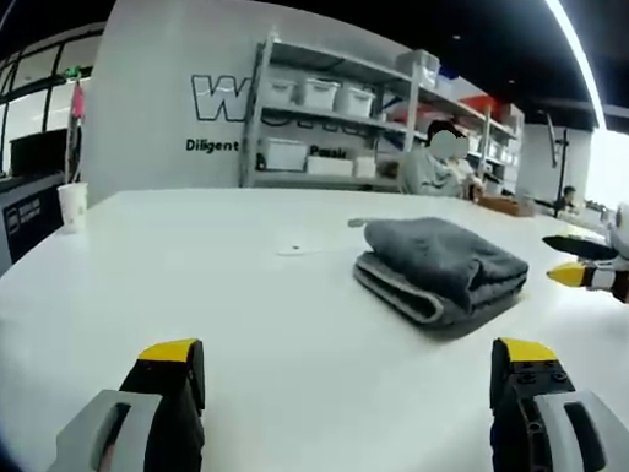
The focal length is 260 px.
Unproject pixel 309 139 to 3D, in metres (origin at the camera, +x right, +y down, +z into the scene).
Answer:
(-0.068, -1.023, 2.635)

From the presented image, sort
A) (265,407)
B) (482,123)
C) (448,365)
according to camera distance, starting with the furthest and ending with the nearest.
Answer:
(482,123), (448,365), (265,407)

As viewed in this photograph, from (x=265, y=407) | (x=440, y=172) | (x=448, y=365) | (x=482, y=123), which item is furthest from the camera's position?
(x=482, y=123)

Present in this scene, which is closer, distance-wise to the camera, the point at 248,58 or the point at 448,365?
the point at 448,365

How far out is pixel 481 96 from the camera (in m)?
3.55

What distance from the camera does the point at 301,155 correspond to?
7.429 ft

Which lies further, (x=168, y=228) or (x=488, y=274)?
(x=168, y=228)

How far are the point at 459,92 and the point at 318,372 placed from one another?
466.5 cm

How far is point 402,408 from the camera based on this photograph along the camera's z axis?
0.427ft

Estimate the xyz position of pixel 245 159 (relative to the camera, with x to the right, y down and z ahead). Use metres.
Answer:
(-0.665, -0.712, 2.350)

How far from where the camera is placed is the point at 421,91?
244.4cm

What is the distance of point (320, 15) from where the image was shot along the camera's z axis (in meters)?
2.17

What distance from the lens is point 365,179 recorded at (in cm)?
244.9

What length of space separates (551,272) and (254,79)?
267.3 cm

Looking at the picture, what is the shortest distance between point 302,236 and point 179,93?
236.0 centimetres

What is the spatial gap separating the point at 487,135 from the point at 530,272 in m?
3.52

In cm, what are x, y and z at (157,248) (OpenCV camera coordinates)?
(-23.4, 1.9, 33.7)

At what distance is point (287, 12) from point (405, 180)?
2276 millimetres

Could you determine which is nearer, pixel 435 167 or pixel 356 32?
pixel 435 167

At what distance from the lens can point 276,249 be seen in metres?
0.38

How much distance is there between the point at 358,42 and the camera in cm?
244.2

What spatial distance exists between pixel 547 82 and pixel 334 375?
190.23 inches

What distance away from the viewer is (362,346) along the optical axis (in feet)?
0.63
